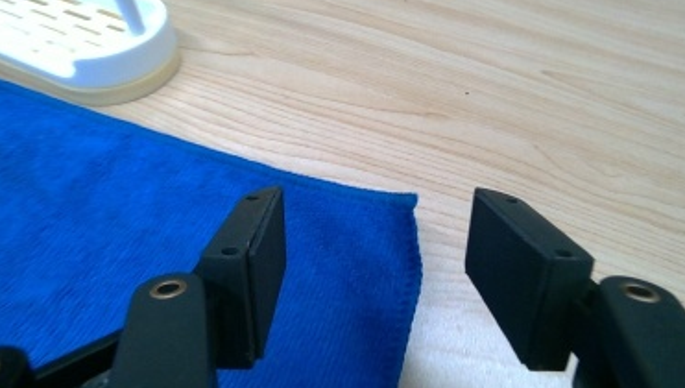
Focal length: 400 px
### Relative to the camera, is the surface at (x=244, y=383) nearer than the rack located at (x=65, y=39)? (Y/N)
Y

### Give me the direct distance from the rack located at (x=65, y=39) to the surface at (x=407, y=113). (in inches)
about 7.1in

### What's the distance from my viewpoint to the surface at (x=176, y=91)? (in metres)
about 0.208m

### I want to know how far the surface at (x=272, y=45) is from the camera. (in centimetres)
about 23.4cm

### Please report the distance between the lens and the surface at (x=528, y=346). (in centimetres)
about 7.7cm

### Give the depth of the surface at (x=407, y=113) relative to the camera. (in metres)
about 0.204m

